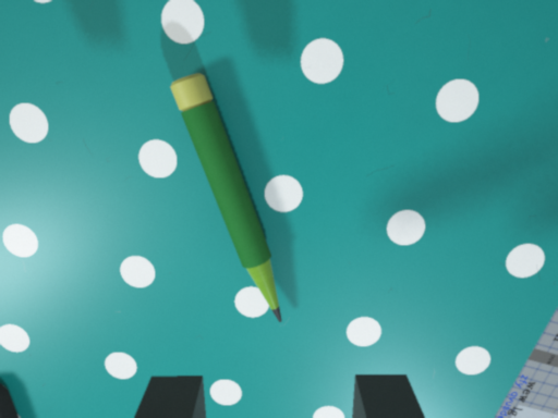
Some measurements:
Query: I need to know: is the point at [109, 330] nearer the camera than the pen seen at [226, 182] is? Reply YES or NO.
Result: NO.
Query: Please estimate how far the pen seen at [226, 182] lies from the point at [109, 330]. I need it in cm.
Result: Approximately 8.2 centimeters.
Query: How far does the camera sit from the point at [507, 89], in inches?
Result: Approximately 4.8 inches.
